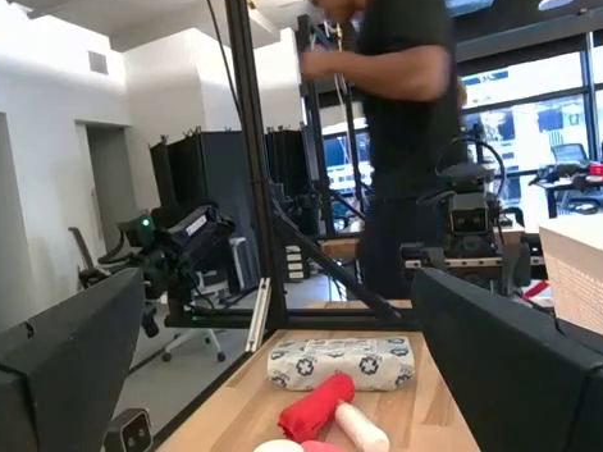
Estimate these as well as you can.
Input: Please estimate how far the small white tube seen at (356,428) lies ahead of the gripper tips along its pointing axis.
Output: 0.250 m.
Input: how far left or right do the fingers have to go to be in line with the small white tube seen at (356,428)
Output: Estimate: 0.104 m to the right.
Input: How far are the tips of the gripper jaws from the red roll seen at (305,418)?
Output: That's about 0.420 m.
Input: End effector frame, image vertical: up or down toward the small white tube seen at (356,428)?
Output: Down.
